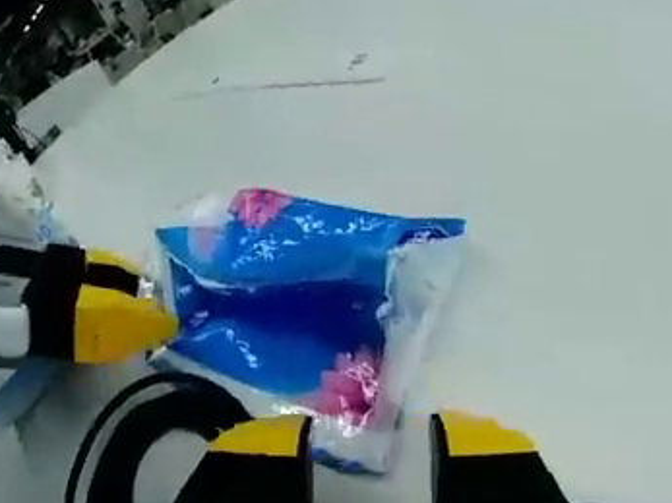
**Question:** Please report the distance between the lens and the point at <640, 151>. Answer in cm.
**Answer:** The point at <640, 151> sits 15.4 centimeters from the camera.

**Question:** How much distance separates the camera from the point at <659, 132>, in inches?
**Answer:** The distance from the camera to the point at <659, 132> is 6.1 inches.

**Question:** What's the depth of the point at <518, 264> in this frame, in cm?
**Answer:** The estimated depth of the point at <518, 264> from the camera is 14.7 centimeters.

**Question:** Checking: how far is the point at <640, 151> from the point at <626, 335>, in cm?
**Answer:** The actual distance between the point at <640, 151> and the point at <626, 335> is close to 10.1 centimeters.

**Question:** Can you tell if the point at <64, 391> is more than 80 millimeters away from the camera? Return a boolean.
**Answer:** true

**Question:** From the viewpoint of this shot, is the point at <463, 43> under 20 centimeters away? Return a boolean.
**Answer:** false

